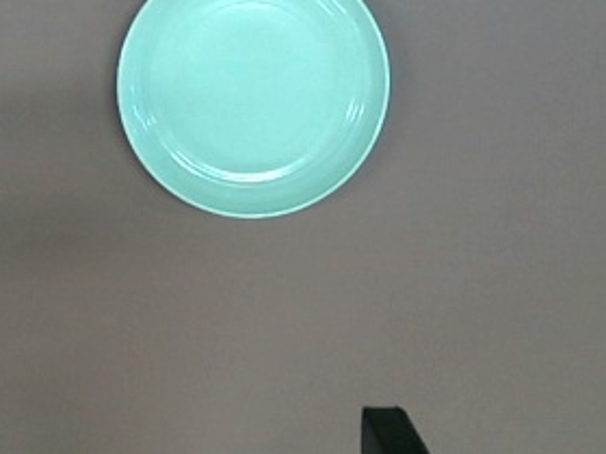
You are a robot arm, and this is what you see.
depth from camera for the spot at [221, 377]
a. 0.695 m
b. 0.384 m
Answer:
a.
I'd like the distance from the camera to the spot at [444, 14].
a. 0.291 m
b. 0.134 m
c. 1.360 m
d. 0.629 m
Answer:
d.
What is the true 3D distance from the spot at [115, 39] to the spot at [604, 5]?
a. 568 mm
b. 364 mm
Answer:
b.
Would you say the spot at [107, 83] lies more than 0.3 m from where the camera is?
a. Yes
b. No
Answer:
a.
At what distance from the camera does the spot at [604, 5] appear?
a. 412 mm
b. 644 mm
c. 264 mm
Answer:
b.
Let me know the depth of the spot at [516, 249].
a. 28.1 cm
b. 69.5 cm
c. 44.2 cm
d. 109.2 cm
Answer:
b.
